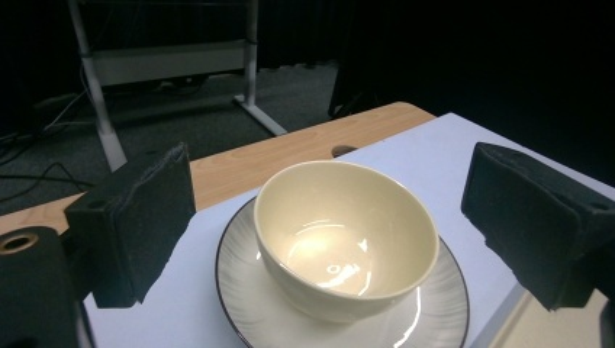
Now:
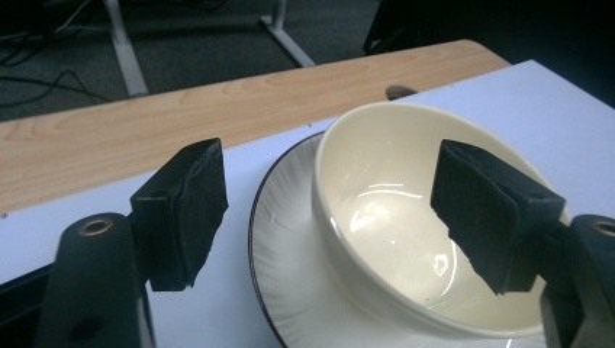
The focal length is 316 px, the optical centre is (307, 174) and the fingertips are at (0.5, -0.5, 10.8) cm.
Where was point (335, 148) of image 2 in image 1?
[273, 197]
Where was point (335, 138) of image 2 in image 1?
[271, 190]
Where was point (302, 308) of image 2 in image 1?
[259, 318]
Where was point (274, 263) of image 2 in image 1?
[238, 288]
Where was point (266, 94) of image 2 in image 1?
[232, 165]
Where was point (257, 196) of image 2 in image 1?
[221, 241]
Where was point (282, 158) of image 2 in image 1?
[240, 211]
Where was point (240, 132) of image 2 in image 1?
[211, 197]
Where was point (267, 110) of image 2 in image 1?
[233, 178]
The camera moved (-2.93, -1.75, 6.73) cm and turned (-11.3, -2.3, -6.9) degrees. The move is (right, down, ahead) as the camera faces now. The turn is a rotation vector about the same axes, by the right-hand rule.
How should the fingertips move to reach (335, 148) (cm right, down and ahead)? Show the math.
Match in image 1: (273, 197)
Lens distortion: small
Corrected for the turn = (273, 197) rotated by (11.3, 2.3, 6.9) degrees = (287, 131)
Shift in x = 287 - 335 = -48 px
Pixels from centre = 287 - 307 = -20 px
Depth = (focal length * move right - pixels from centre * move ahead) / shift = (316 * (-2.93) - (-20) * 6.73) / (-48) = (-925.88 - (-134.6)) / (-48) = -791.28 / (-48) = 16.5 cm
Right of the camera = (x - centre x) * depth / focal length = (335 - 307) * 16.5 / 316 = 1.5 cm
Down from the camera = (y - centre y) * depth / focal length = (148 - 174) * 16.5 / 316 = -1.4 cm
From the fingertips = (right, down, depth) - fingertips = (1.5, -1.4, 16.5) - (0.5, -0.5, 10.8) = (1.0, -0.9, 5.7) cm
Would the fingertips close on that exact spot? no
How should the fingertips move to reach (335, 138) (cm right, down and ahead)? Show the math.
Match in image 1: (271, 190)
Lens distortion: small
Corrected for the turn = (271, 190) rotated by (11.3, 2.3, 6.9) degrees = (286, 124)
Shift in x = 286 - 335 = -49 px
Pixels from centre = 286 - 307 = -21 px
Depth = (focal length * move right - pixels from centre * move ahead) / shift = (316 * (-2.93) - (-21) * 6.73) / (-49) = (-925.88 - (-141.33)) / (-49) = -784.55 / (-49) = 16.0 cm
Right of the camera = (x - centre x) * depth / focal length = (335 - 307) * 16.0 / 316 = 1.4 cm
Down from the camera = (y - centre y) * depth / focal length = (138 - 174) * 16.0 / 316 = -1.8 cm
From the fingertips = (right, down, depth) - fingertips = (1.4, -1.8, 16.0) - (0.5, -0.5, 10.8) = (0.9, -1.3, 5.2) cm
Would the fingertips close on that exact spot? no
